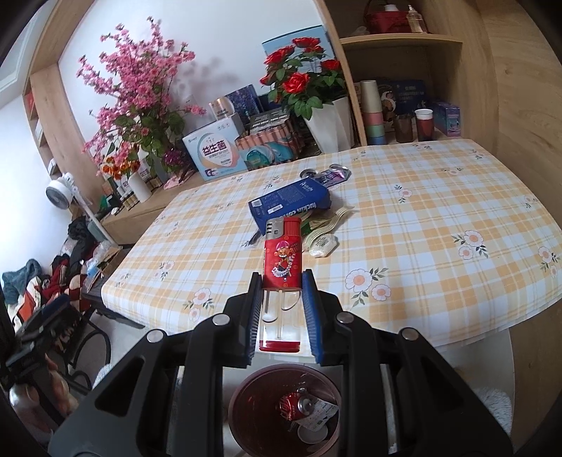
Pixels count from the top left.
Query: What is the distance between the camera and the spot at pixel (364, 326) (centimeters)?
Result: 7.1 centimeters
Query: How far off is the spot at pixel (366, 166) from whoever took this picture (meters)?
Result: 0.525 meters
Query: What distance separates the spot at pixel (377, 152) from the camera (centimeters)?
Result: 57.2 centimeters
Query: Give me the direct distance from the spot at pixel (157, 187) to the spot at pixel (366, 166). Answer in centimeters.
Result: 135.2 centimeters
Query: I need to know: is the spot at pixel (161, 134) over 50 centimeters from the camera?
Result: Yes
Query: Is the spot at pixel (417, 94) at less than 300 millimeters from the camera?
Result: No
